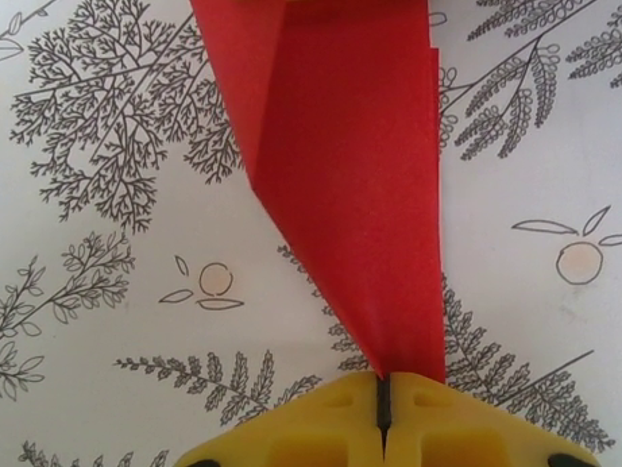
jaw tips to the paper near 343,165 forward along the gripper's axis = 30 mm
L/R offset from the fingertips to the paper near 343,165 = left 8 mm
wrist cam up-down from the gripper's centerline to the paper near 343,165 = up 33 mm
